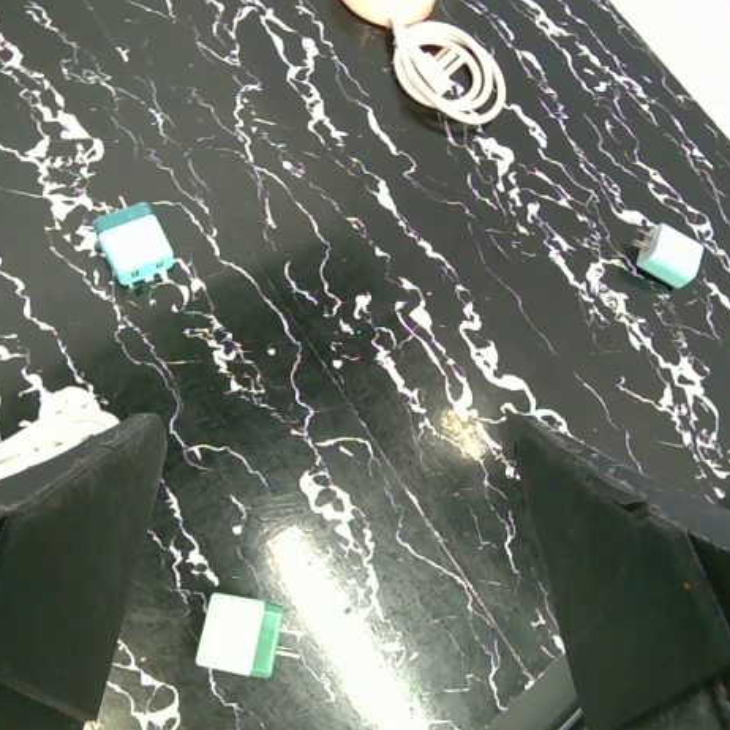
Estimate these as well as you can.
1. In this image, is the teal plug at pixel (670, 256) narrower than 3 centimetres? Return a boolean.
false
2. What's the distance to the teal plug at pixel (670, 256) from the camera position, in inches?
Roughly 20.9 inches.
